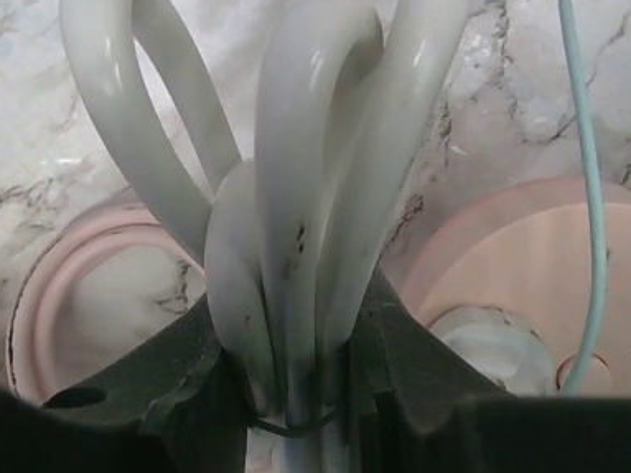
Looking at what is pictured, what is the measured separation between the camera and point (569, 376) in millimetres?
175

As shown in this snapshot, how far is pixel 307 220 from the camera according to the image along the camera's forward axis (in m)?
0.084

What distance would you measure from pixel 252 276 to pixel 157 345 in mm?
17

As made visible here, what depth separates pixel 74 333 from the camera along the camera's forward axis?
24.3 centimetres

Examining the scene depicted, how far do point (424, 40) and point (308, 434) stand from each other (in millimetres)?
71

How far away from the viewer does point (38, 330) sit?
23.4cm

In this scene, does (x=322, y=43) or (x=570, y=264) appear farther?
(x=570, y=264)

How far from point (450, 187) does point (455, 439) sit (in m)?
0.208

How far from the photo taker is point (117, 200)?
22.9 centimetres

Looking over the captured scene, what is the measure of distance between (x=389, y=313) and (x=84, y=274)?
160mm

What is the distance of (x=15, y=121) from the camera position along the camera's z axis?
0.708 feet

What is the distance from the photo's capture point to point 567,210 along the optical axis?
16.1cm

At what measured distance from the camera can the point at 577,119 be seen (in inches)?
9.41

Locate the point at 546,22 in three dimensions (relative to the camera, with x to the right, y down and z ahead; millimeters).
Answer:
(84, -78, 227)

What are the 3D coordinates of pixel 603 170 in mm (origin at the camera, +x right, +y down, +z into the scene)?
(114, -26, 249)

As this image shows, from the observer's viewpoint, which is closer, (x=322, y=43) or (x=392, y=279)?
(x=322, y=43)

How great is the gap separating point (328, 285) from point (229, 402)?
2.4 cm

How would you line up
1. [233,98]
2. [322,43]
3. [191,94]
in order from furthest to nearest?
[233,98]
[191,94]
[322,43]

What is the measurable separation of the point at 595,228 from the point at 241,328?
103 mm

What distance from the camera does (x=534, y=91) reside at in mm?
235

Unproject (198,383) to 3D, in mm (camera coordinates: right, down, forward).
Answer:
(-15, 18, 82)

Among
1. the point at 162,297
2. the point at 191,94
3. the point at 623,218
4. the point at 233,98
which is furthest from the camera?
the point at 162,297

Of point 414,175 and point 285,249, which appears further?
point 414,175
